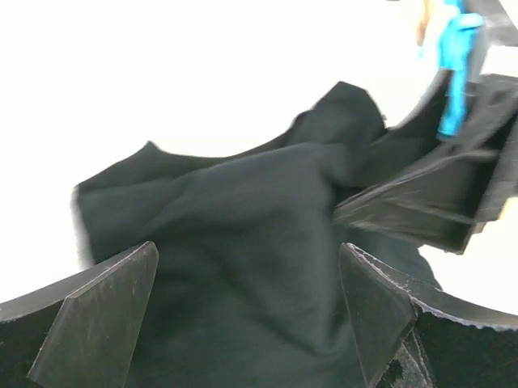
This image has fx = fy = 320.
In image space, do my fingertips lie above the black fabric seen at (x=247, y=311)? Yes.
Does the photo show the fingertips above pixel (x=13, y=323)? Yes.
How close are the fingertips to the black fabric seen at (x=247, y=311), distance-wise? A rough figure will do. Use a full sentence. The gap between the jaw tips and the black fabric seen at (x=247, y=311) is about 54 mm.
